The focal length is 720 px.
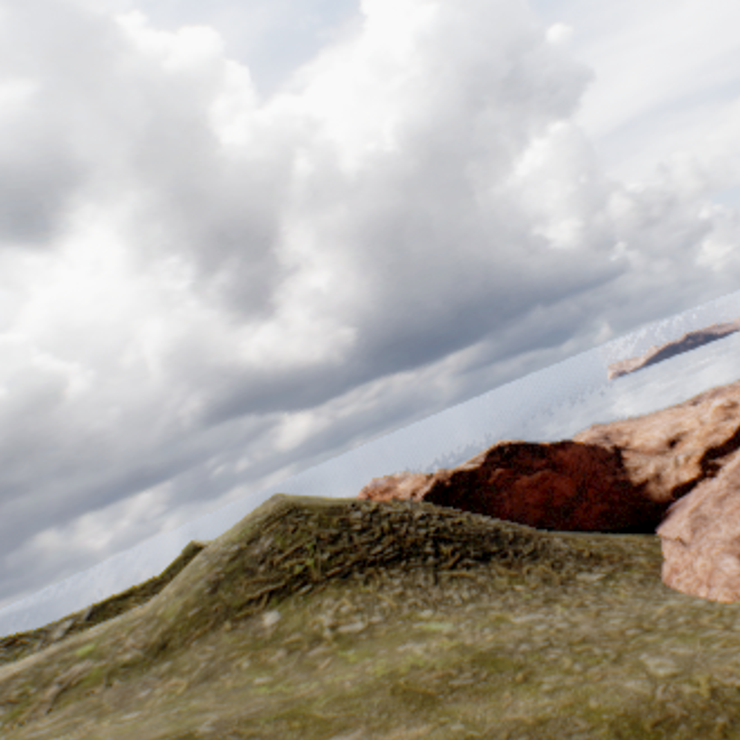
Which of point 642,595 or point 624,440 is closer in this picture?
point 642,595

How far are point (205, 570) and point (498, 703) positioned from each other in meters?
23.6

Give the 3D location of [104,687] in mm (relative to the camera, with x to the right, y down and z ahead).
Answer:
(-10941, 13125, 35487)

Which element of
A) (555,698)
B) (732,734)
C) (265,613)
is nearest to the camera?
(732,734)

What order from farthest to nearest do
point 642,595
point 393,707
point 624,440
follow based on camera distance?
point 624,440
point 642,595
point 393,707

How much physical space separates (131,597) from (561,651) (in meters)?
45.6

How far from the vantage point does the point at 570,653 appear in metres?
25.2

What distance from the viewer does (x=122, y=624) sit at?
41777 millimetres

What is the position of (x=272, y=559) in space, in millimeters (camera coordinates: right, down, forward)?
(-4531, 9237, 39844)

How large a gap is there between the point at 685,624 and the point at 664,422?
54.2 meters

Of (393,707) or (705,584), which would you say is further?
(705,584)

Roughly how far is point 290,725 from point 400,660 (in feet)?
18.5

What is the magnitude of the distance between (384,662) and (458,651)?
266 centimetres

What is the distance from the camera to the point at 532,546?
40355 millimetres

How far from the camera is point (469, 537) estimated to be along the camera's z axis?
40518 mm

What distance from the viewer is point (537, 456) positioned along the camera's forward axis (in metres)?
56.6

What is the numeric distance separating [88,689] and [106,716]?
4.91m

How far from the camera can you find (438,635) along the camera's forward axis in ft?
98.1

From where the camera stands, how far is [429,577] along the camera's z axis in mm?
36736

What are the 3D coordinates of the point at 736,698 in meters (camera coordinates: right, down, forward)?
(9.47, 8.19, 18.85)

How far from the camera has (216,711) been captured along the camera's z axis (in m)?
25.6

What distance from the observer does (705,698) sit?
1907 cm

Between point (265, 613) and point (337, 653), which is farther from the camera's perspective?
point (265, 613)
